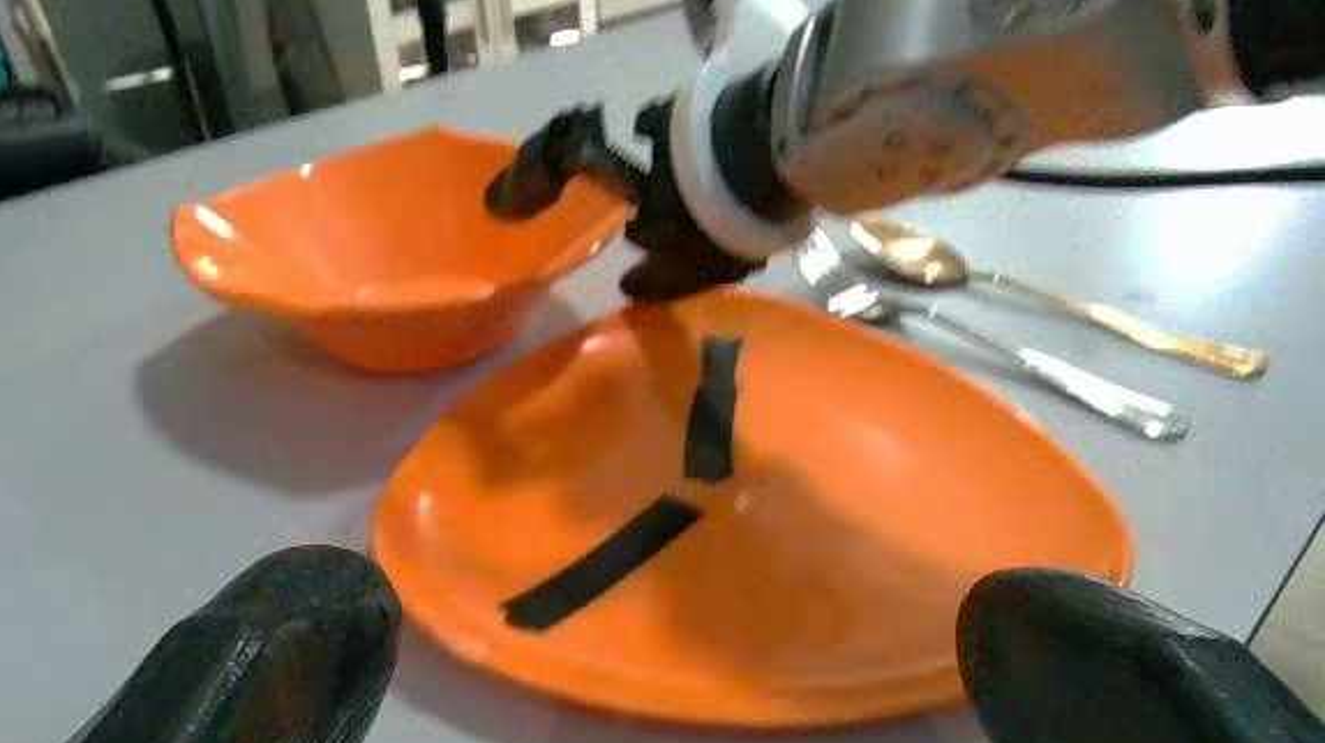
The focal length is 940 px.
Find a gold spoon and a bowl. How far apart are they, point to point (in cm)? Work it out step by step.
Gold spoon: at (912, 254), depth ≈ 45.7 cm
Bowl: at (372, 248), depth ≈ 47.1 cm
Offset across the image ≈ 26.7 cm
Depth offset = 47.1 − 45.7 = 1.4 cm
Straight-line distance = √(offset across the image² + depth offset²) = √(26.7² + 1.4²) = 26.7 cm
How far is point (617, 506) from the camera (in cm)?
32.1
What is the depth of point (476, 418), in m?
0.35
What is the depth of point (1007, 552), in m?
0.29
